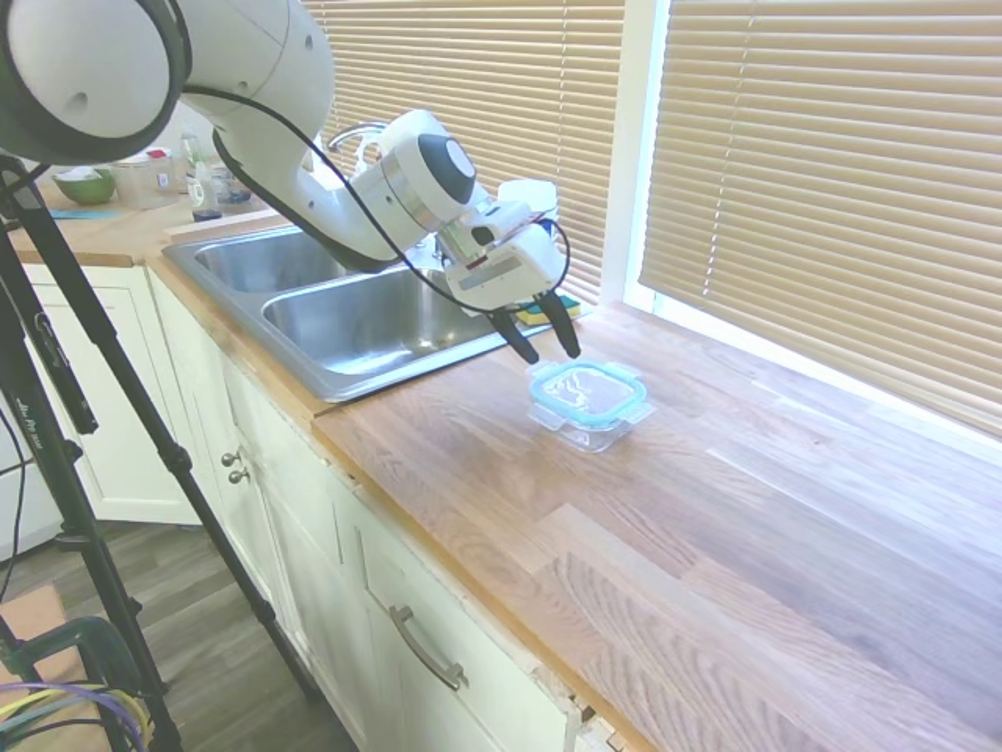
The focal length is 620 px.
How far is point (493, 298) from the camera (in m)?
0.81
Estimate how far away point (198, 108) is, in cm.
43.5
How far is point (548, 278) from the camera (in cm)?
71.5
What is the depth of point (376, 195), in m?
0.65
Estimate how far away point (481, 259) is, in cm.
76.3
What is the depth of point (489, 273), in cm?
78.8
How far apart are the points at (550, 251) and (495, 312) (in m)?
0.15
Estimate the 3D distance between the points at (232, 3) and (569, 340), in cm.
50.9
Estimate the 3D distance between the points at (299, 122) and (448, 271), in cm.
38.3
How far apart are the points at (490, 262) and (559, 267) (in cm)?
9.4
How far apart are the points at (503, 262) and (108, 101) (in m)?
0.50
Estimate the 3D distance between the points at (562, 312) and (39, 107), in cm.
57.6
